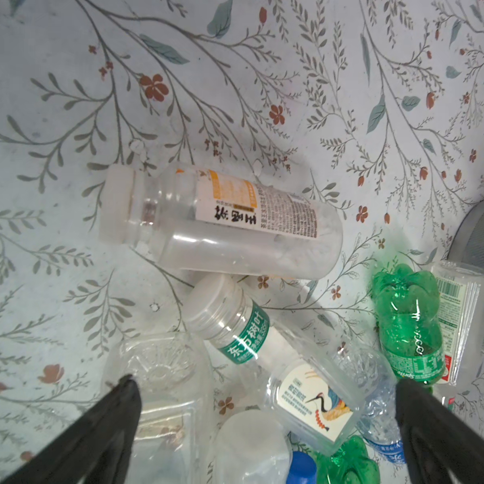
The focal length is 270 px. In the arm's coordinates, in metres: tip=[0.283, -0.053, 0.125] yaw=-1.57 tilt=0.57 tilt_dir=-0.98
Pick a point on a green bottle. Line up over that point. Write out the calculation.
Green bottle: at (405, 291)
Spot straight below the gripper: (204, 309)
Gap right in the picture ≈ 0.195 m
Gap up in the picture ≈ -0.022 m (measured in the arm's xy plane; from this camera angle, the point appears above the landing spot)
Picture right, in the arm's axes = (cos(yaw), sin(yaw)) = (cos(-1.57), sin(-1.57)) = (0.001, -1.000)
Picture up, in the arm's axes = (-sin(yaw), cos(yaw)) = (1.000, 0.001)
Move = gap right × picture right + gap up × picture up = 0.195 × (0.001, -1.000) + (-0.022) × (1.000, 0.001) = (-0.022, -0.195) m
New position = tip + move = (0.283, -0.053) + (-0.022, -0.195) = (0.261, -0.248) m
Distance to move = √((-0.022)² + (-0.195)²) = 0.196 m
Lined up before the move (within 0.02 m)? 0.196 ≥ 0.02, so no
